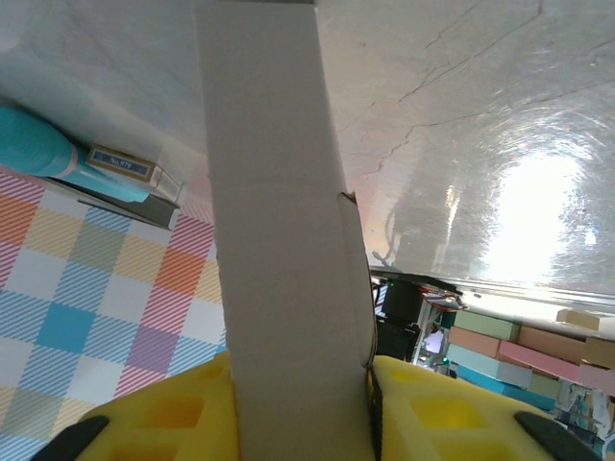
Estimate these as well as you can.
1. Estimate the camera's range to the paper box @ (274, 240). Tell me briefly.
I'd say 7.8 centimeters.
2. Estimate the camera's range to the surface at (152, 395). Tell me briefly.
I'd say 7.2 centimeters.
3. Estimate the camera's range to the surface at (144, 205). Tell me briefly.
I'd say 53.6 centimeters.
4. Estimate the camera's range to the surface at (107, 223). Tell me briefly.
I'd say 79.0 centimeters.
